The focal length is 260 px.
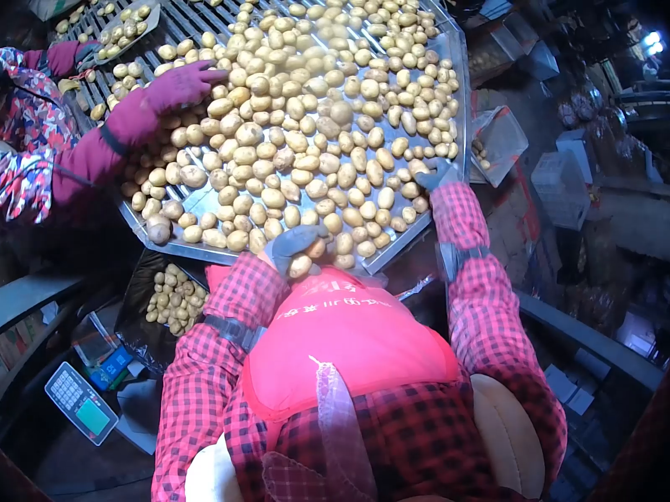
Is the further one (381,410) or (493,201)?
(493,201)

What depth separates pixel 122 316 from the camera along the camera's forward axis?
2.008 feet

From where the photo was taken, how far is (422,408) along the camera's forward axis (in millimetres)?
146

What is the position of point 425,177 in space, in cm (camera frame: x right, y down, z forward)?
(18.9, -15.3, 50.1)

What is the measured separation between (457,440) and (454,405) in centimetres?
3.5

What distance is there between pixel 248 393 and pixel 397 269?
3.699 feet

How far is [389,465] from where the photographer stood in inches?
4.40

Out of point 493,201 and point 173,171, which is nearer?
point 173,171

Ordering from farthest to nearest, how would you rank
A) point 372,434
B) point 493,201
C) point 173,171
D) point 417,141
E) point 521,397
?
point 493,201 → point 417,141 → point 173,171 → point 521,397 → point 372,434

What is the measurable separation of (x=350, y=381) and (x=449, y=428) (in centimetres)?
8.7

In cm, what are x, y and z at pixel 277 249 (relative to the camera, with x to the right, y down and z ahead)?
(-9.6, -0.3, 42.5)

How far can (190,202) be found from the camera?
1.664 feet

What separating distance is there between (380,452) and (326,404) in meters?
0.048

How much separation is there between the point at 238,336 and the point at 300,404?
0.232 metres

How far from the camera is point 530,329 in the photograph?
1.730 m

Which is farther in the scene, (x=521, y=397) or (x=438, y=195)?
(x=438, y=195)

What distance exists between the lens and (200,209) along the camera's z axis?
0.517 meters

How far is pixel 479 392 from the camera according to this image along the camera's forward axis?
208 mm

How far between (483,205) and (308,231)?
1.444 m

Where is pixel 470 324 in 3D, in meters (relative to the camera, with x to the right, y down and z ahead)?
(0.197, 0.106, 0.326)

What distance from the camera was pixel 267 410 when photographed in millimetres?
183

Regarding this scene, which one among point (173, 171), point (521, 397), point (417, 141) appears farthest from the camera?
point (417, 141)

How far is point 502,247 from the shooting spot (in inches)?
60.13
